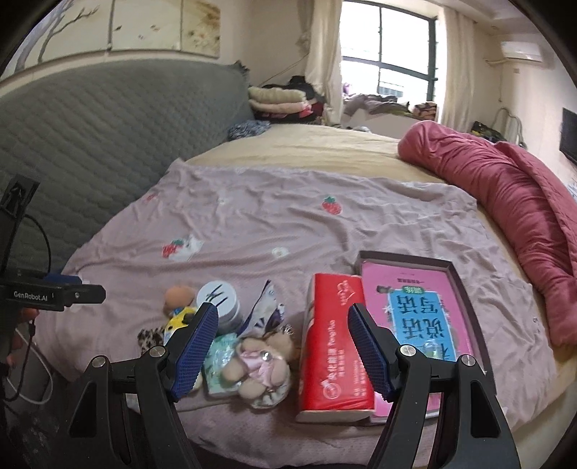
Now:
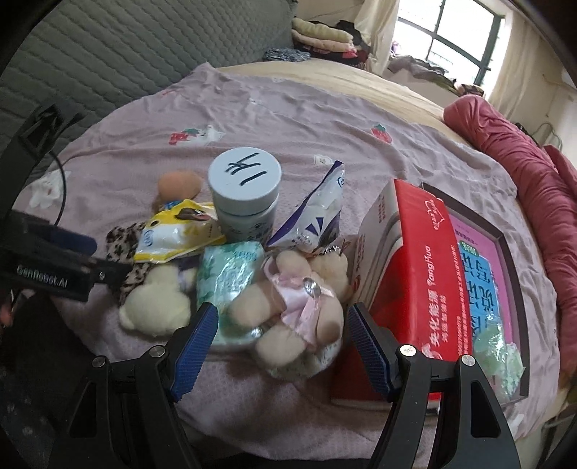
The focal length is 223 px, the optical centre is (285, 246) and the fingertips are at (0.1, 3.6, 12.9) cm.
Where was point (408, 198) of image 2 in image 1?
[323, 287]
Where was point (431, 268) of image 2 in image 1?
[332, 334]
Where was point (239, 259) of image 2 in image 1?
[224, 345]
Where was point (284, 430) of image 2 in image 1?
[271, 443]
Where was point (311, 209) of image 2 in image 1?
[256, 314]
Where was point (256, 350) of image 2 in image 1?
[239, 392]
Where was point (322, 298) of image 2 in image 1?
[274, 360]
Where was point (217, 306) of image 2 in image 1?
[216, 372]
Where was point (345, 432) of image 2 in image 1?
[312, 441]
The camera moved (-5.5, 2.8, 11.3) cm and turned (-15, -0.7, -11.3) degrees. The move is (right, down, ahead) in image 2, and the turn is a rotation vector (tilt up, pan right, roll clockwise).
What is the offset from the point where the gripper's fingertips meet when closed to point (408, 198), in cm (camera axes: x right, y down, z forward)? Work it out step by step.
Match in image 1: (323, 287)
Lens distortion: too large to triangulate
Depth ≈ 16.0 cm
Right of the camera ≈ 10.2 cm
Down from the camera ≈ -4.0 cm
From the fingertips = (right, down, depth) - fingertips = (10.2, -4.0, 16.0) - (0.1, 3.6, 12.9) = (10.1, -7.6, 3.1) cm
Between the fingers? no
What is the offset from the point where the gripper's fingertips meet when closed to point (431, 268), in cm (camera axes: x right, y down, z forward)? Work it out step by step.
Match in image 1: (332, 334)
Lens distortion: too large to triangulate
Depth ≈ 12.1 cm
Right of the camera ≈ 9.4 cm
Down from the camera ≈ 1.4 cm
From the fingertips = (right, down, depth) - fingertips = (9.4, 1.4, 12.1) - (0.1, 3.6, 12.9) = (9.3, -2.2, -0.8) cm
Between the fingers? no
